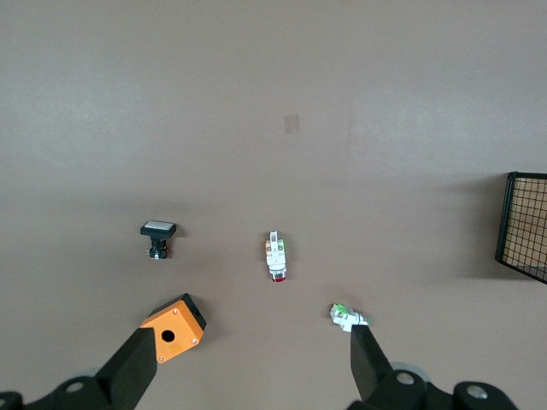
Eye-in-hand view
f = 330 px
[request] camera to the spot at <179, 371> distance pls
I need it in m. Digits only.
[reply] 0.612
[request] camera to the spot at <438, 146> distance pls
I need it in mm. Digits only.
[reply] 549
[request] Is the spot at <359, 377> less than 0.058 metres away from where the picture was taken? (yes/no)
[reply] no
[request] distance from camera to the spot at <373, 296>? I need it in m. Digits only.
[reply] 0.589
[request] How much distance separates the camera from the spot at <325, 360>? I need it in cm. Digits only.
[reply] 60.8
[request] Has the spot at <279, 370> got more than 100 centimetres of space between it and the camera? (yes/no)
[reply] no
